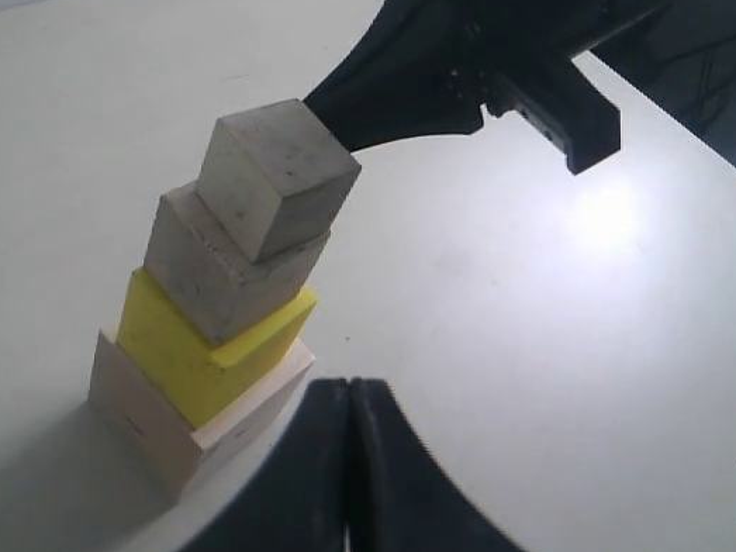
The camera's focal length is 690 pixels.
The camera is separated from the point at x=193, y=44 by 0.61m.
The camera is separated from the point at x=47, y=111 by 0.50m.
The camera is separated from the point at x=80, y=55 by 0.55m.
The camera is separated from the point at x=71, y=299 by 0.43m.
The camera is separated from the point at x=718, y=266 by 0.70m.
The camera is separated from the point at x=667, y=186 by 0.75m.
